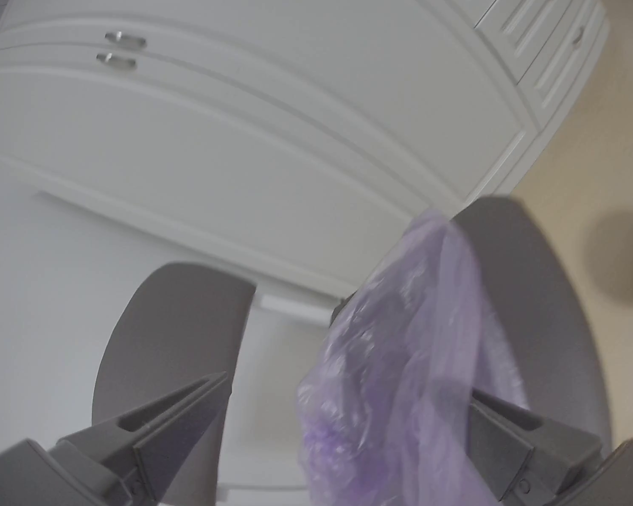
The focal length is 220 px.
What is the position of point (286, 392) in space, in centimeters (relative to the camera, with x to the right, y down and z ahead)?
(-9.3, 40.9, 57.0)

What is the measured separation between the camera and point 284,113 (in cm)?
39.2

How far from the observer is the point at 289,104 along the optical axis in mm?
382

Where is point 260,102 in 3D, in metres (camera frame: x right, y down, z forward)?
(-0.109, -0.289, 0.374)

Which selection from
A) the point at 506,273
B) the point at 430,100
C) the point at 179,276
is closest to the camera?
the point at 506,273

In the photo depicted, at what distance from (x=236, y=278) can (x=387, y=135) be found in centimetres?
42.4

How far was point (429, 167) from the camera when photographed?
479mm

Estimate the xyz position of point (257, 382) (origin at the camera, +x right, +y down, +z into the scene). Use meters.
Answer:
(-0.172, 0.364, 0.553)

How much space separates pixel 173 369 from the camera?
0.26 metres

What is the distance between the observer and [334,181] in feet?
1.59

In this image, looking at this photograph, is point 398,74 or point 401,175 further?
point 401,175

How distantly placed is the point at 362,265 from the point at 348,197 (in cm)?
22.0

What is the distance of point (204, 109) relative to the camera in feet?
1.20

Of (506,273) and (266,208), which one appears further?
(266,208)

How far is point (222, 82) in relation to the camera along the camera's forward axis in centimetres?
34.1

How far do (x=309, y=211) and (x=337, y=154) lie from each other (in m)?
0.14

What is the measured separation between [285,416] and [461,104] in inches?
35.91

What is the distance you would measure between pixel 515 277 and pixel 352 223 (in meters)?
0.42

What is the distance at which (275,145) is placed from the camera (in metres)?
0.43

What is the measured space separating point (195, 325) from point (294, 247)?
0.32 m

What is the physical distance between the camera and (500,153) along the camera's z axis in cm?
45.8

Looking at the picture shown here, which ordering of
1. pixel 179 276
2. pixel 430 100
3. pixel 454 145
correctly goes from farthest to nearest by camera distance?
pixel 454 145, pixel 430 100, pixel 179 276
